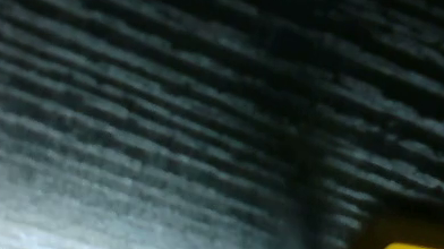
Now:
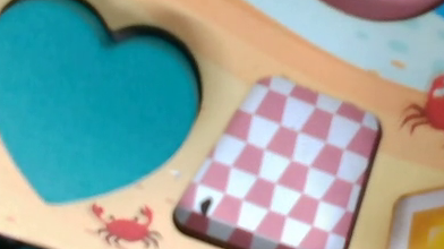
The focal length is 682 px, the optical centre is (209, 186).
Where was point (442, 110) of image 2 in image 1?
out of view
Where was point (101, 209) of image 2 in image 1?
out of view
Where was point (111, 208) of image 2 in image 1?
out of view
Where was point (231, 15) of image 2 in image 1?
out of view
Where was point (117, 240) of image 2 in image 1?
out of view
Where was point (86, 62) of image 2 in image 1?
out of view
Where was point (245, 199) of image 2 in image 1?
out of view
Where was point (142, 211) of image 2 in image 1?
out of view
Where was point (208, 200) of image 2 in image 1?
out of view
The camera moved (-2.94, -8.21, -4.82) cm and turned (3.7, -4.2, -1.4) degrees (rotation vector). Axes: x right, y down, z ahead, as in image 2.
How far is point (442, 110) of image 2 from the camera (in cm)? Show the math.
In image 1: out of view, so can't triangulate
Depth ≈ 12.0 cm
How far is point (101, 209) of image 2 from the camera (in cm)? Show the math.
In image 1: out of view, so can't triangulate
Depth ≈ 12.9 cm
